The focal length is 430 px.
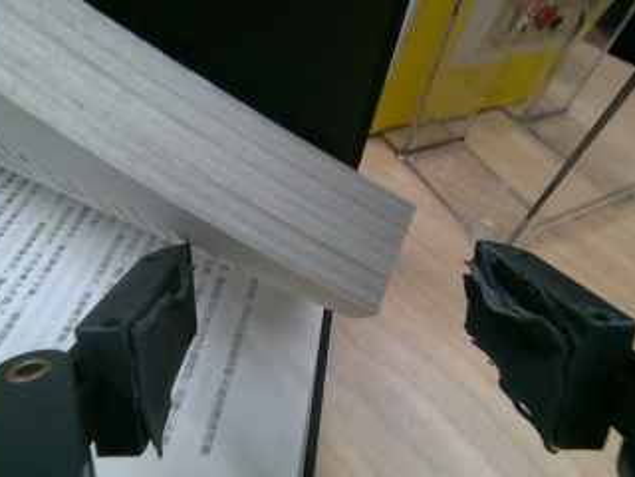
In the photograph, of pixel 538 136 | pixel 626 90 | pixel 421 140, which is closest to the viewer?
pixel 626 90

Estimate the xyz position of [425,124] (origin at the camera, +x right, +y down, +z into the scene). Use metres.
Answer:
(0.058, -0.061, 0.235)

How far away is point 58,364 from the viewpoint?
0.060m

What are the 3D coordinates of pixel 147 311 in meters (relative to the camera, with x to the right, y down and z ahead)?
(-0.029, 0.012, 0.071)

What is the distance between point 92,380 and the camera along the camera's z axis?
0.203ft

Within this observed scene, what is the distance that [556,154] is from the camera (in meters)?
0.276

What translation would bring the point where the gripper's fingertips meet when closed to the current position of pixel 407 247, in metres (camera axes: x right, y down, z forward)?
(0.040, -0.002, 0.098)

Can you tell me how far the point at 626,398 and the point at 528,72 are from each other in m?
0.261

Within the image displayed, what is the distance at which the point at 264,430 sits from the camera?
14.9cm

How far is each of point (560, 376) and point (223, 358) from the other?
12.2 cm

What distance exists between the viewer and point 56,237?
172 millimetres

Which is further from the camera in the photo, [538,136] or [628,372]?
[538,136]

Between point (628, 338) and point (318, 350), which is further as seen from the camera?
point (318, 350)

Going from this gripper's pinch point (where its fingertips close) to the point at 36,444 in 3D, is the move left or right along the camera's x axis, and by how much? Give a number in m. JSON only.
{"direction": "left", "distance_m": 0.035}

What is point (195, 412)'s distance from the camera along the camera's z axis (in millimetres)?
150

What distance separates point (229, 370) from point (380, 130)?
0.544 ft

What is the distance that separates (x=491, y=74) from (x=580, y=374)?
20.3 cm

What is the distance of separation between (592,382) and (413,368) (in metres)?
0.108

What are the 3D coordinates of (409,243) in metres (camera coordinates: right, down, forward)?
(0.045, 0.002, 0.213)

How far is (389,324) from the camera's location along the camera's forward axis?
183mm

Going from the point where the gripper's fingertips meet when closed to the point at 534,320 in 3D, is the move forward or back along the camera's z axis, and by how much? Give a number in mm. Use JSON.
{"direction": "back", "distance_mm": 39}

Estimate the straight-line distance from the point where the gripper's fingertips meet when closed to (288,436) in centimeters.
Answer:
7.3

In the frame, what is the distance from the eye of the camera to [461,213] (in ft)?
0.755

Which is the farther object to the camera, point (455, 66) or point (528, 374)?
point (455, 66)

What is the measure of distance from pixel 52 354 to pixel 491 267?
3.19 inches

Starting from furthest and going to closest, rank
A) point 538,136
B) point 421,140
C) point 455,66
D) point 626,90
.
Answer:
point 538,136 → point 421,140 → point 455,66 → point 626,90

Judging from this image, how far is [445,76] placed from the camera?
21.4 cm
